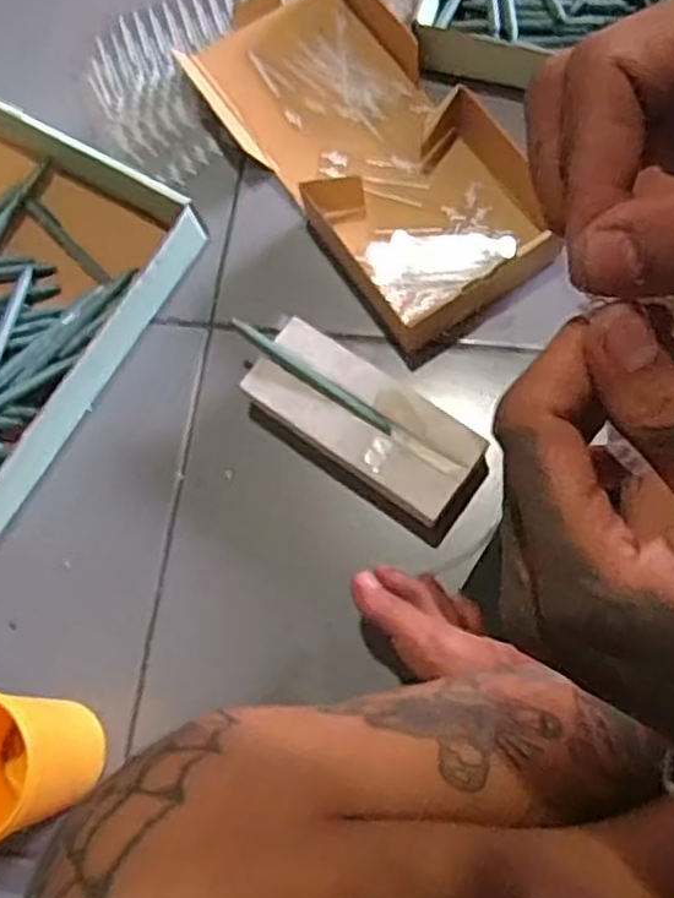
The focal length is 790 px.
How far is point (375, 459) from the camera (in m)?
0.577
